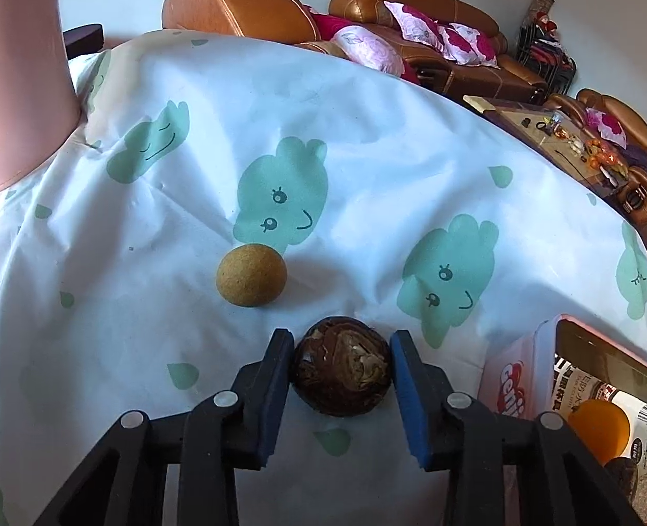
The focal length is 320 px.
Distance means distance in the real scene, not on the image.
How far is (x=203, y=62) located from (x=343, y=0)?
7.792 feet

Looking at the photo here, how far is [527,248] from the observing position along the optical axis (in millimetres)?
133

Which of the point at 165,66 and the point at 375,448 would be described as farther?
the point at 165,66

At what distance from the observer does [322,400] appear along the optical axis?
0.346 feet

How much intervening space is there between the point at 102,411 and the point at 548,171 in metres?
0.235

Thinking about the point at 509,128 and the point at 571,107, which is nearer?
the point at 509,128

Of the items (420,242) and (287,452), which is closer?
(287,452)

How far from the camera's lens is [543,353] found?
9.5 cm

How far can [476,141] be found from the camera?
138mm

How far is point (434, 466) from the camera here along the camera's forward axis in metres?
0.061

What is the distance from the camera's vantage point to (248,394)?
0.262 ft

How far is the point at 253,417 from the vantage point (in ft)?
0.237

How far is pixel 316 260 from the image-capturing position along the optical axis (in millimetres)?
154

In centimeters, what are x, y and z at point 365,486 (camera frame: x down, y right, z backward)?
(8.4, 1.5, -9.9)

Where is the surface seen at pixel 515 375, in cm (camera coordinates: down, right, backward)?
(4.6, 7.6, -10.6)

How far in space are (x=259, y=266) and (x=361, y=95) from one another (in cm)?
10.2

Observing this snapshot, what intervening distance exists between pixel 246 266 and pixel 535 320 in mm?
142

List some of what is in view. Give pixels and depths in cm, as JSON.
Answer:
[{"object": "yellow fruit", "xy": [250, 275], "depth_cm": 12.5}, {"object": "tablecloth", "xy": [387, 148], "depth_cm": 14.6}, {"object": "tin", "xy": [522, 372], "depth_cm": 10.2}, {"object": "dark brown fruit", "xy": [342, 372], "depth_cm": 10.5}]
